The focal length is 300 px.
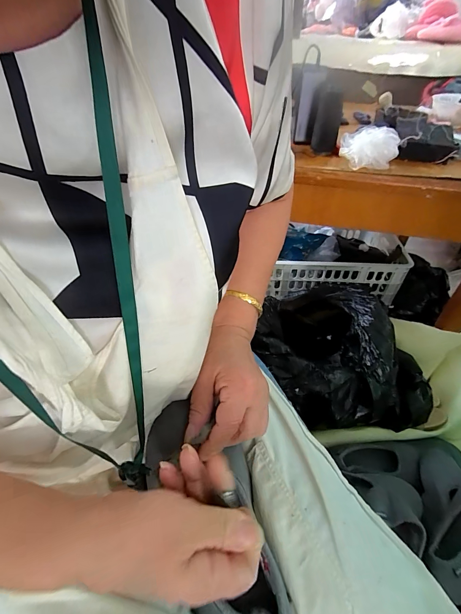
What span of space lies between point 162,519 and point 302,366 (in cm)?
44.1

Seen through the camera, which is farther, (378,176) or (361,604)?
(378,176)

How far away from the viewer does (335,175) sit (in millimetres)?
557

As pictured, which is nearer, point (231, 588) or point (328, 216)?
point (231, 588)

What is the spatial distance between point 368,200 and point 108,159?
1.770ft

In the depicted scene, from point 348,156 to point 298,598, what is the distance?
0.615 metres

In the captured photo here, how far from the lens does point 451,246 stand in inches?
50.30

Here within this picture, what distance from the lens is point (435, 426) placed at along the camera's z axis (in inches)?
27.11

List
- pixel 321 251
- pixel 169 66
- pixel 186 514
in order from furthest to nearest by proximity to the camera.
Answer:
1. pixel 321 251
2. pixel 186 514
3. pixel 169 66

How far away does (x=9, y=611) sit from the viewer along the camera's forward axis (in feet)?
0.786

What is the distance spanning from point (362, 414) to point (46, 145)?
2.140ft

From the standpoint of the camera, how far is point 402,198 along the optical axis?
54.4cm

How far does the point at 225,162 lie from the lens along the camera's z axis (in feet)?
0.643

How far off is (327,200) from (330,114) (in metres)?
0.164

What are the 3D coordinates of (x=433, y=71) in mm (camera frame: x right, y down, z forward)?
(605, -701, 899)

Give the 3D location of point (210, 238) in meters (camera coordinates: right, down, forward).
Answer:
(-0.014, -0.047, 0.208)

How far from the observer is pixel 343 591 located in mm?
243

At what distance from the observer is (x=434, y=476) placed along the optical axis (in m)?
0.598

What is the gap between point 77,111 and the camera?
134mm

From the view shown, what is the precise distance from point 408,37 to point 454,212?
2.698 ft

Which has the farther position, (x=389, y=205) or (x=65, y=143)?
(x=389, y=205)

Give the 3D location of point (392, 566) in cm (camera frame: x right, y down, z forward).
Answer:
(14.3, 22.9, 26.6)

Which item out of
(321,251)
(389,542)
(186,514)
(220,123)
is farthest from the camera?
(321,251)
